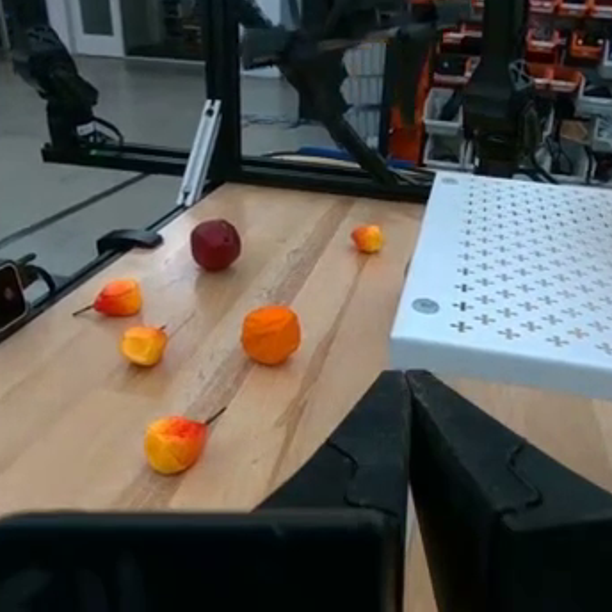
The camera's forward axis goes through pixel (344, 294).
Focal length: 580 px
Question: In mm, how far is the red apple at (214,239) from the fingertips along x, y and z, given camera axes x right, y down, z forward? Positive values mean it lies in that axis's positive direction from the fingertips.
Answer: (-132, -70, 421)

